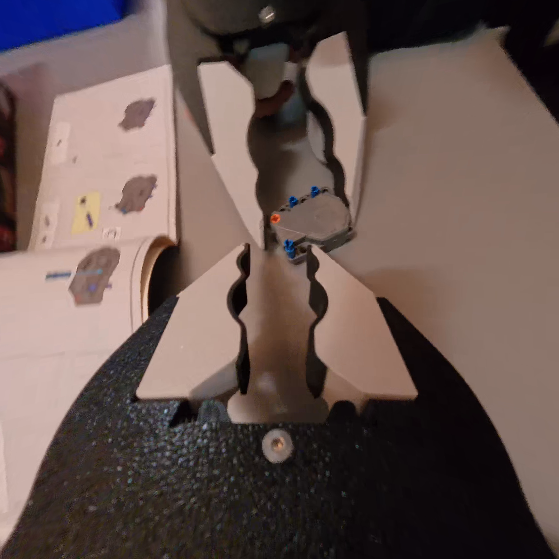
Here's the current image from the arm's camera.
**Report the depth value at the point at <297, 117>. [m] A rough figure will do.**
0.21 metres.

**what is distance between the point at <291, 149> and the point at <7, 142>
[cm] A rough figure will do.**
27 centimetres.

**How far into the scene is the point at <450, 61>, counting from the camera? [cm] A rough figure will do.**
20 centimetres.

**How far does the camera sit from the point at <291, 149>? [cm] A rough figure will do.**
20 centimetres.

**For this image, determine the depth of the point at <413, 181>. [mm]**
180 millimetres.

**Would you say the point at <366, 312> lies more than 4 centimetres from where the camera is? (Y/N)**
Y.

